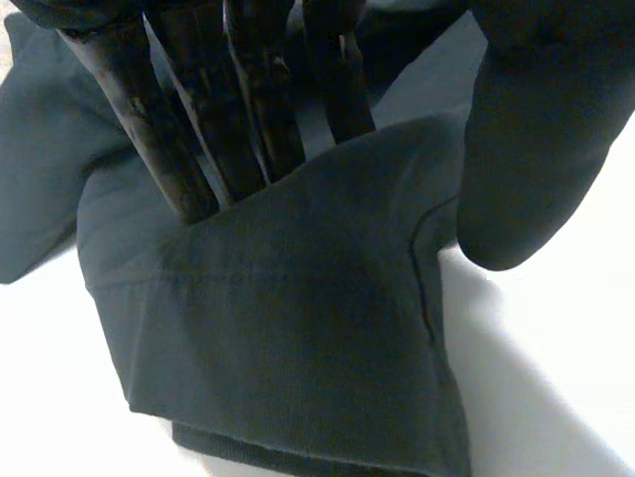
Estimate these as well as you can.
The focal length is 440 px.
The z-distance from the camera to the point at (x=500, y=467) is 21.2 cm.
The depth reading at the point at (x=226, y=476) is 23.6 cm.
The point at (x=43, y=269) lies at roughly 37.3 cm from the camera.
